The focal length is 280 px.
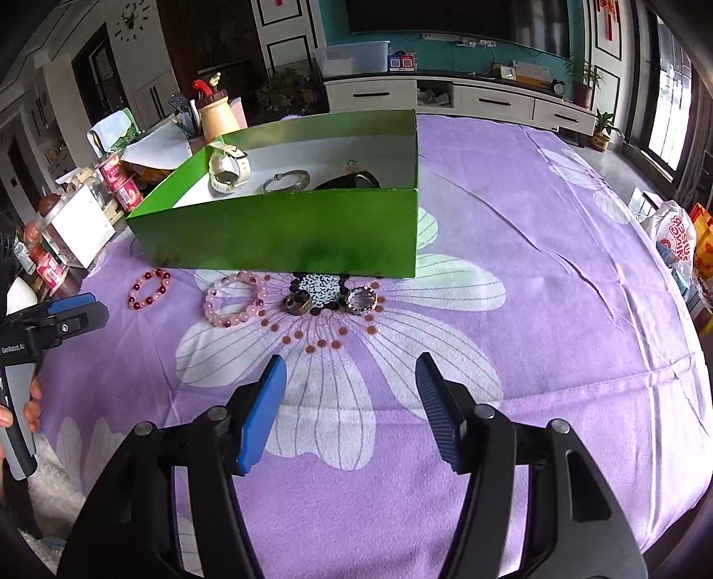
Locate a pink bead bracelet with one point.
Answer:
(235, 299)

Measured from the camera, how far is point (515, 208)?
24.1 centimetres

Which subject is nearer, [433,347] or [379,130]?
[433,347]

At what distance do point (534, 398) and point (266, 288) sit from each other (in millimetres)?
205

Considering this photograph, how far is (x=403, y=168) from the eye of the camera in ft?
0.993

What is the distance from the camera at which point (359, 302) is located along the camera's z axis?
19.1 cm

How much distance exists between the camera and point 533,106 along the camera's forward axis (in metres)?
1.244

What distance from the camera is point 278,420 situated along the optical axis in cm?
14.4

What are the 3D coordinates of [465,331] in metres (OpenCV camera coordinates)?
(0.073, 0.027, 0.165)

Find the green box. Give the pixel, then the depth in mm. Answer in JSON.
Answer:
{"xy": [289, 226], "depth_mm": 177}

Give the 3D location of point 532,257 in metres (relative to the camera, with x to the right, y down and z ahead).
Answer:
(0.153, -0.027, 0.196)

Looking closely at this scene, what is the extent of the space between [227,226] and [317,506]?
19.2 cm

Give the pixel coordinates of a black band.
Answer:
[351,180]

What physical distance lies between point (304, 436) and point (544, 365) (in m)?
0.153

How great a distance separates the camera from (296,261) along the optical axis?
20.4 centimetres

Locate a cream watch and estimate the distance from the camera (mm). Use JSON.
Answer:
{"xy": [227, 169], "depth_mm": 347}

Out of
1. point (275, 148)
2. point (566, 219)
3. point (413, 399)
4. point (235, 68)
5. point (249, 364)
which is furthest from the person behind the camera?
point (235, 68)

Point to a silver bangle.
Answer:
(287, 179)

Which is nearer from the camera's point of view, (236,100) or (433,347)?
(433,347)

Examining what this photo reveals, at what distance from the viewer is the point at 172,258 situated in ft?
0.763

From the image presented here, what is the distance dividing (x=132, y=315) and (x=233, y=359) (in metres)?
0.153

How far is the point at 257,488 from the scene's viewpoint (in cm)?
11.7
